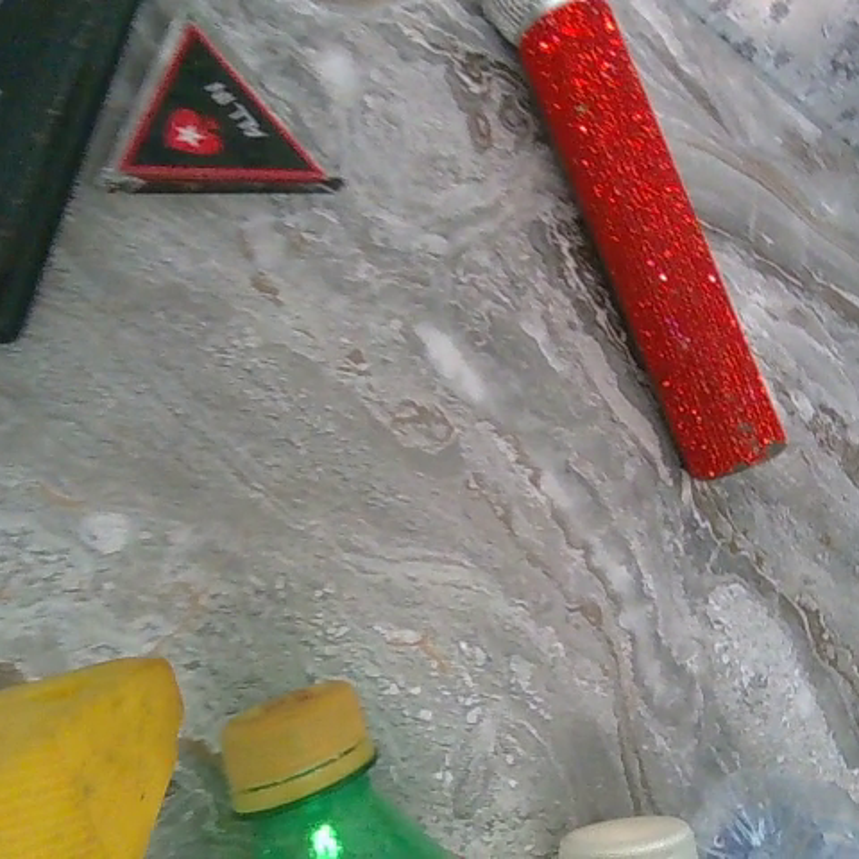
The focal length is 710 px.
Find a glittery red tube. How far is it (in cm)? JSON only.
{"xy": [652, 233], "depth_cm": 25.8}
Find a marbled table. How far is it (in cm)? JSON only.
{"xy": [383, 466], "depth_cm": 21.7}
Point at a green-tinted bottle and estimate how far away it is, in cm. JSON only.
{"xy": [301, 779], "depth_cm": 14.3}
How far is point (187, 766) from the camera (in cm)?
17.0
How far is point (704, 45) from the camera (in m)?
0.374
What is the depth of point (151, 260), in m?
0.196
